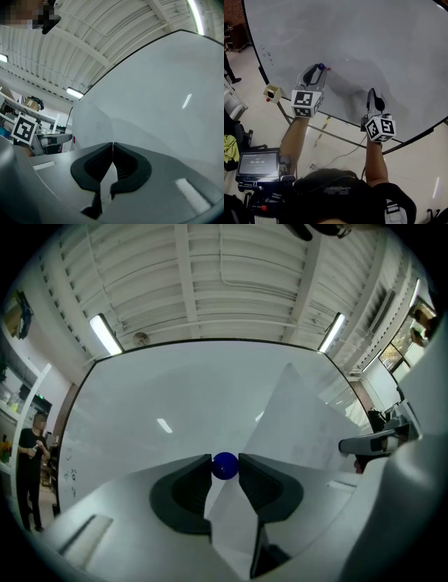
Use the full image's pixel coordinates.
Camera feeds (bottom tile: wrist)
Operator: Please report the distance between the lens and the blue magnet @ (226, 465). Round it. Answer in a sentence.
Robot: The scene depth at the blue magnet @ (226, 465) is 0.09m.
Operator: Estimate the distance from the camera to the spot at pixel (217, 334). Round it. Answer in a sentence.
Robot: In camera coordinates, the spot at pixel (217, 334) has a depth of 1.39m.
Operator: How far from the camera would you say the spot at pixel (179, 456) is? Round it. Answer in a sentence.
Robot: Along the camera's viewing axis, the spot at pixel (179, 456) is 0.15m out.
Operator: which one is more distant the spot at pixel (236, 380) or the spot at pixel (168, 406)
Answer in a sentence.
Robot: As for the spot at pixel (236, 380) and the spot at pixel (168, 406), the farther away is the spot at pixel (236, 380).
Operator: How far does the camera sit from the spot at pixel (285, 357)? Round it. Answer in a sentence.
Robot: Measured from the camera, the spot at pixel (285, 357) is 0.32m away.
